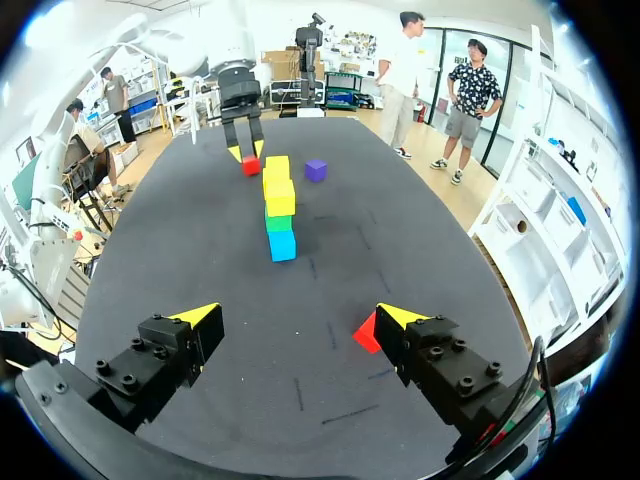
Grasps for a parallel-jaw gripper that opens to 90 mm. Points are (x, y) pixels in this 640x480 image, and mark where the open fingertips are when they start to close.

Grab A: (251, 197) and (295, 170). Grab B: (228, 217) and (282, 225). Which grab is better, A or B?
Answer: A

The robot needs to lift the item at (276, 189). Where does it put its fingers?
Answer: [[258, 200], [299, 195]]

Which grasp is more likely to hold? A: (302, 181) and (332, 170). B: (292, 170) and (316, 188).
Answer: A

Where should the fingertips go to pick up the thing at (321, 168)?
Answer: [[301, 173], [329, 174]]

